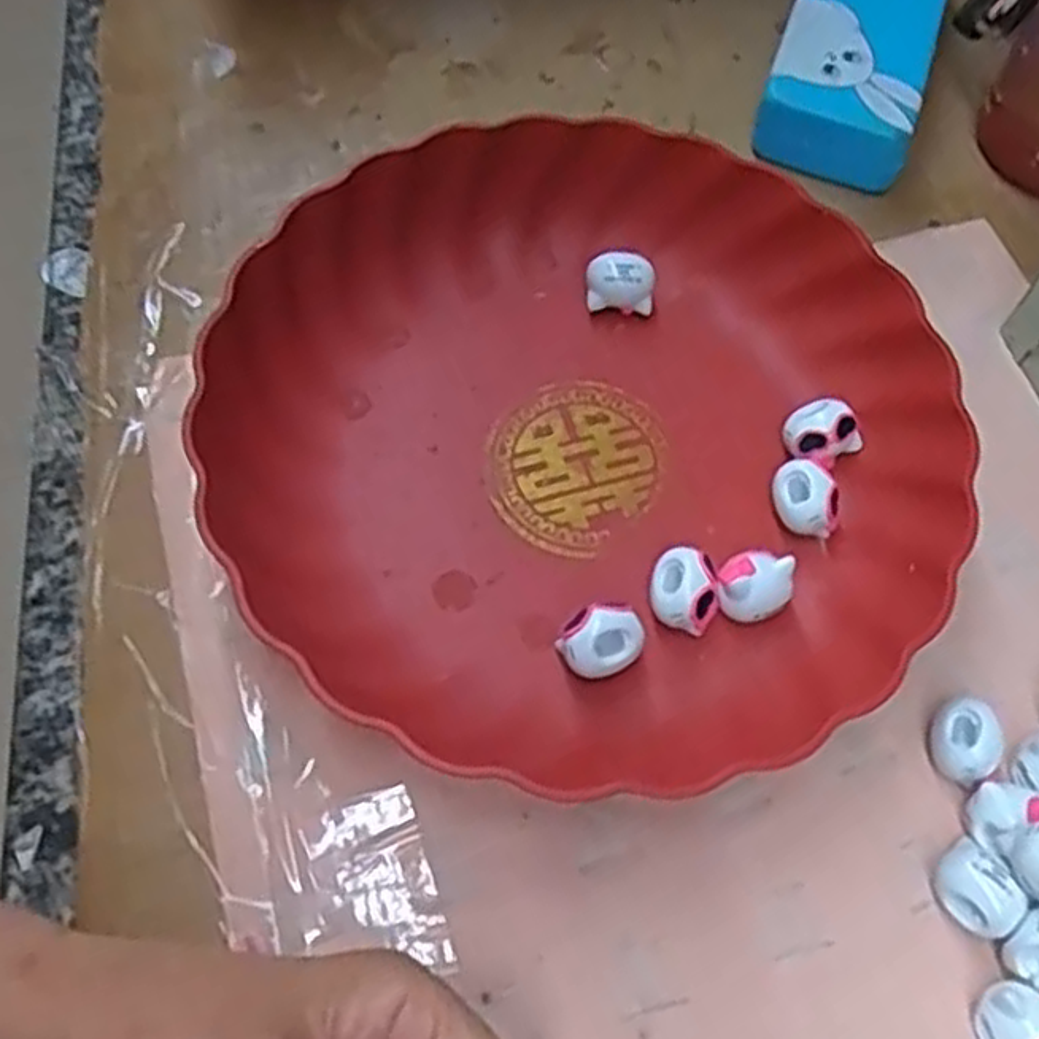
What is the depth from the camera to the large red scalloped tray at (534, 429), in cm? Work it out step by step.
Edges: (187, 448), (979, 448)
Actual size across the view ≈ 27.4 cm
Apparent size = 979 − 187 = 792 px
Focal length ≈ 1040 px
Depth = focal length × actual size ÷ apparent size = 1040 × 27.4 ÷ 792 = 36.0 cm
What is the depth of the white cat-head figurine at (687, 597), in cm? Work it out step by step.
Edges: (685, 545), (685, 633)
Actual size across the view ≈ 2.9 cm
Apparent size = 633 − 545 = 88 px
Depth = focal length × actual size ÷ apparent size = 1040 × 2.9 ÷ 88 = 34.3 cm
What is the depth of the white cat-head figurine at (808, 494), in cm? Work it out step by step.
Edges: (804, 458), (804, 537)
Actual size across the view ≈ 2.7 cm
Apparent size = 537 − 458 = 79 px
Depth = focal length × actual size ÷ apparent size = 1040 × 2.7 ÷ 79 = 35.5 cm
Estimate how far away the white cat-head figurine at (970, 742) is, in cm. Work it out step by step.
Edges: (965, 695), (965, 788)
Actual size across the view ≈ 2.9 cm
Apparent size = 788 − 695 = 93 px
Depth = focal length × actual size ÷ apparent size = 1040 × 2.9 ÷ 93 = 32.4 cm
